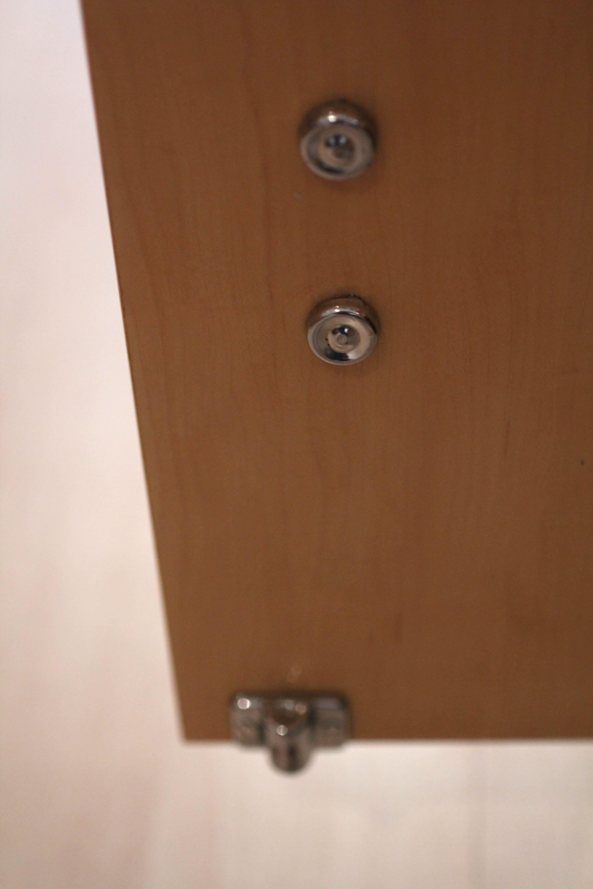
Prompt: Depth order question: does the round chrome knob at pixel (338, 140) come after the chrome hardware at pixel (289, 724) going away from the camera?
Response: no

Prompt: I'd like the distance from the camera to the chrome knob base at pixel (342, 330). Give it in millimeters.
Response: Approximately 454 millimeters.

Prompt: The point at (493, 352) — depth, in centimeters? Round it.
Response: It's 47 centimeters away.

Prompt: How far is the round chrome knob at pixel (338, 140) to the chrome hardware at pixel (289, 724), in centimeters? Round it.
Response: 29 centimeters

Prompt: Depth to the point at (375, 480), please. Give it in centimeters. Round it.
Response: I'd say 51 centimeters.

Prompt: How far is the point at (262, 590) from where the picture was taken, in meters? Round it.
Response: It's roughly 0.55 meters from the lens.

